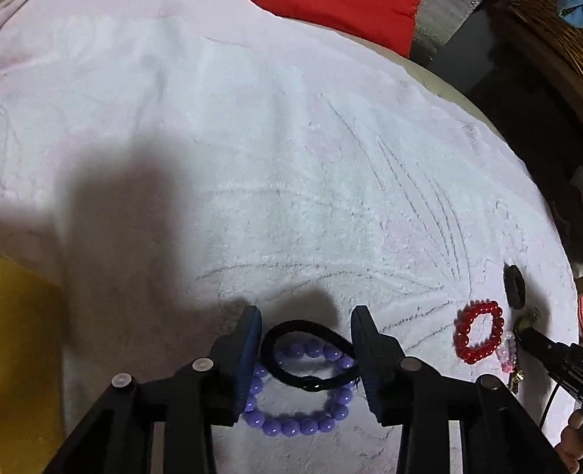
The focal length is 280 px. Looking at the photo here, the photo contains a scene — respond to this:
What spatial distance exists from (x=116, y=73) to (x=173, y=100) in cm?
8.9

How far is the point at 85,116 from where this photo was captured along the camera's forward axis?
0.504 feet

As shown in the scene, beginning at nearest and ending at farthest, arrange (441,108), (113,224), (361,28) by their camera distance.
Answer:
(113,224) → (441,108) → (361,28)

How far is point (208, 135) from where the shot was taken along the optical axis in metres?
0.171

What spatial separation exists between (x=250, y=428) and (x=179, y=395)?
6.3cm

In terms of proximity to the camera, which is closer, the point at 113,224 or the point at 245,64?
the point at 113,224

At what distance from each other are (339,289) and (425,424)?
9.9 centimetres

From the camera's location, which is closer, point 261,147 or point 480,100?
point 261,147

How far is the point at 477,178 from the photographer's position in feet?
0.857

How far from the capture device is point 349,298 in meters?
0.147

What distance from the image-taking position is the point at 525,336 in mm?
189

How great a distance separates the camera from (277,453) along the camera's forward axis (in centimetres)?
10.2

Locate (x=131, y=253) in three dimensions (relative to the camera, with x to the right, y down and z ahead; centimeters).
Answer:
(-8.3, 0.8, 12.4)

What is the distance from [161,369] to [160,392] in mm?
45

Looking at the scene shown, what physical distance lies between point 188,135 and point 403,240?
16.3 cm

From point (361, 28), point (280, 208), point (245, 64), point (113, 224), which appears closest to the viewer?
point (113, 224)

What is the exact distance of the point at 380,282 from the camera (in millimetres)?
158

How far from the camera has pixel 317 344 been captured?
4.98 inches

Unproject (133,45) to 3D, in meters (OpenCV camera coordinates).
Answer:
(-0.173, -0.207, 0.207)

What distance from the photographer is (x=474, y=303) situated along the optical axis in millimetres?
177

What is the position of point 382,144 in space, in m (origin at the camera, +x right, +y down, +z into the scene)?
(0.078, -0.081, 0.221)

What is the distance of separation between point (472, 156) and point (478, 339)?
233 millimetres
